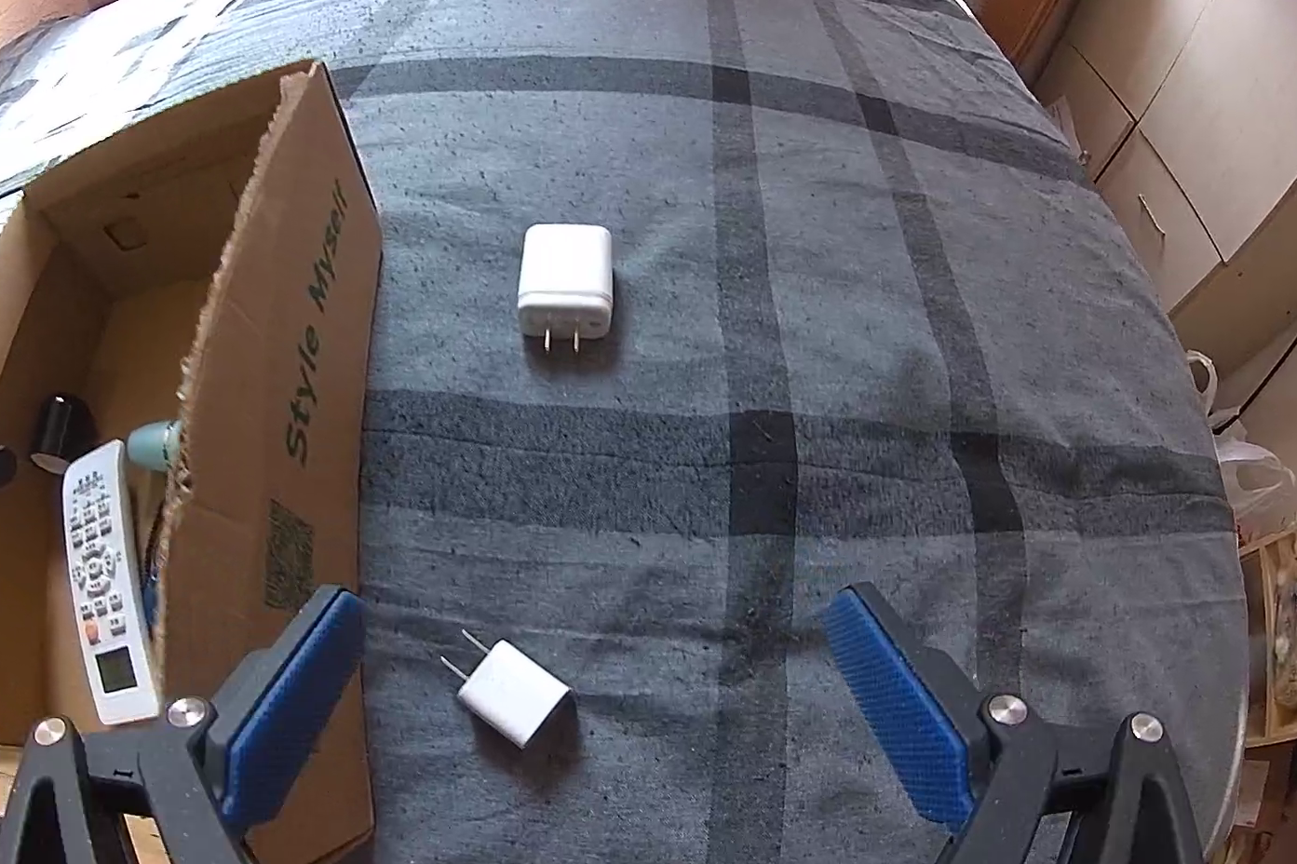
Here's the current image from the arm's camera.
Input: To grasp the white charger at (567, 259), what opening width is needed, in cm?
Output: 4.2 cm
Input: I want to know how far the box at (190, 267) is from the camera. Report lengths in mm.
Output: 269 mm
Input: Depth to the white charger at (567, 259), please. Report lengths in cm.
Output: 25.6 cm
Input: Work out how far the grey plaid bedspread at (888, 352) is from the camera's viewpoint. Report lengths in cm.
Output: 25.3 cm
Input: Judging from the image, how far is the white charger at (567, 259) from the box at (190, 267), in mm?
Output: 230 mm
